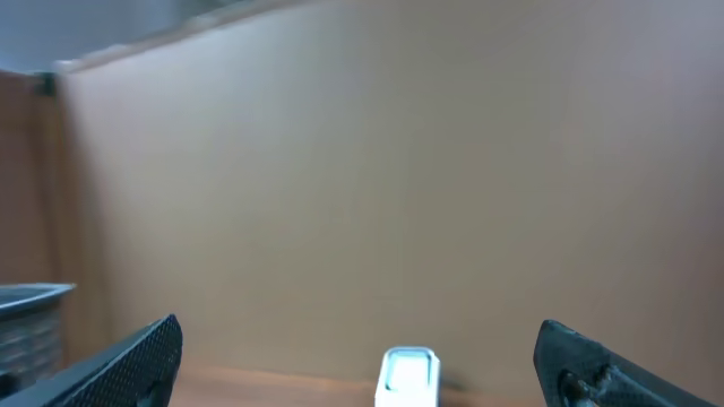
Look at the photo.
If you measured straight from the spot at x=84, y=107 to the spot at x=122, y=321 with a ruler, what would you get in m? 0.566
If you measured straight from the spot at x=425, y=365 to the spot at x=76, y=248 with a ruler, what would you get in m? 0.933
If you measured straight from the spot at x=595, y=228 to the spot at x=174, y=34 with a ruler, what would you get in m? 0.926
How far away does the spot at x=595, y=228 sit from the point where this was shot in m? 0.556
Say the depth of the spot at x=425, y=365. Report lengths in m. 0.587
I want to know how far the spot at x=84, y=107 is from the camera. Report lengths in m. 0.945
